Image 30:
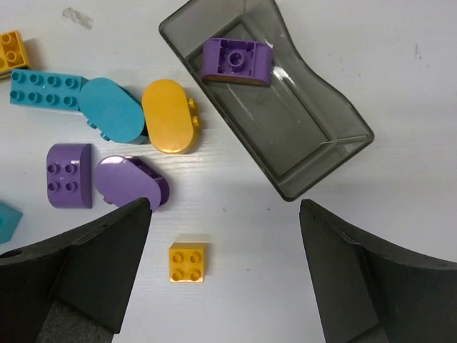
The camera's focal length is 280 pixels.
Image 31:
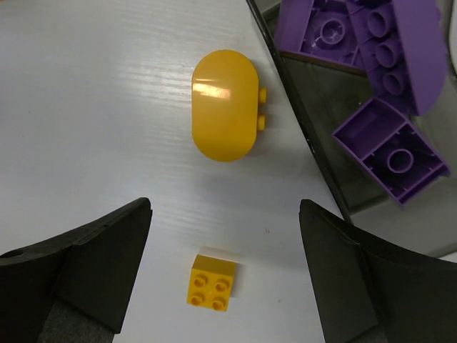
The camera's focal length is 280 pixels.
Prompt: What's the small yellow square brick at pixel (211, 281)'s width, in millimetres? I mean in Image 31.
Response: 32 millimeters

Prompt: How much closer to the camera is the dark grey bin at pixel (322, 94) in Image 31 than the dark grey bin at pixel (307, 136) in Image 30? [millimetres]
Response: 81 millimeters

